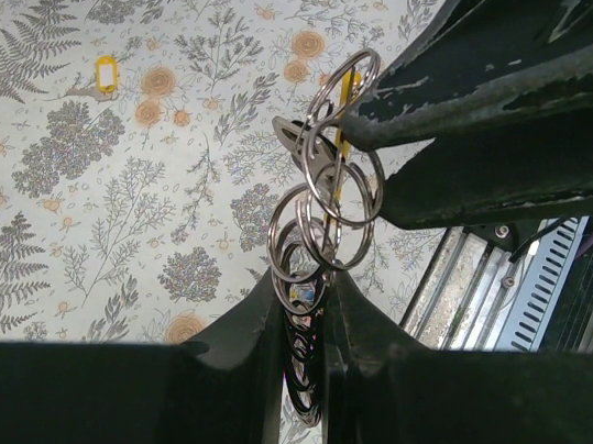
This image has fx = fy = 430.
Q1. What's the distance to point (559,209) from the camera position (cm)? Just the number.
A1. 8.3

Q2. what's the real distance point (15,173) to point (187,320)
Give it in cm. Just the number.
A2. 25.1

Q3. Estimate depth: point (30,23). Give it in cm. Just the number.
A3. 52.0

Q4. Is point (187,320) less than 100 cm from the camera?
A4. Yes.

Q5. Seen from the camera, which is farther off, point (419,310) or point (199,391)?
A5. point (419,310)

Q6. i need the depth for point (15,173)
Give it in cm. Just the number.
A6. 47.2

